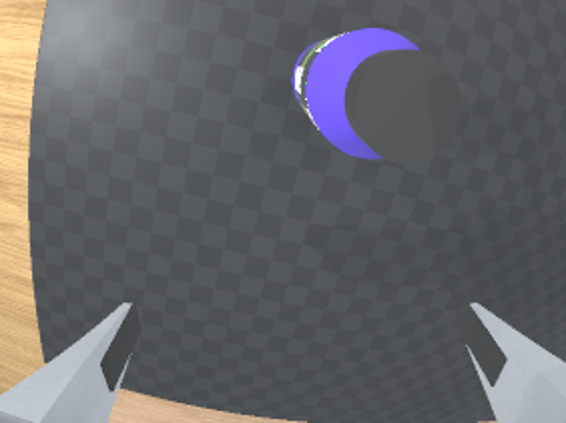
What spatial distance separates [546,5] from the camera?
0.165 meters

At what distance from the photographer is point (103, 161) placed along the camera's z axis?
0.628 ft

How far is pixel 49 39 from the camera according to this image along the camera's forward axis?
6.33 inches

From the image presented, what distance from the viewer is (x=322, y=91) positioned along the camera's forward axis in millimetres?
110

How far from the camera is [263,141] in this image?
0.193 metres

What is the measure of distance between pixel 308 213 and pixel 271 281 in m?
0.050

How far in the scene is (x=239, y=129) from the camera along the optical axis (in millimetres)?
189

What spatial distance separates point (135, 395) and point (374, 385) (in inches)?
16.20

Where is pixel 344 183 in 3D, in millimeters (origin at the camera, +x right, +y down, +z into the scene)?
(34, -15, 205)

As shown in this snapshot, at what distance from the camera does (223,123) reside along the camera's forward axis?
18.8cm

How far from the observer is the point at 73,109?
17.8 centimetres

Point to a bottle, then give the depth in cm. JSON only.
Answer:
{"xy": [384, 97], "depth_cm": 8.7}

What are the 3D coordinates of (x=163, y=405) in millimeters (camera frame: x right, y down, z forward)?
(-183, 307, 509)
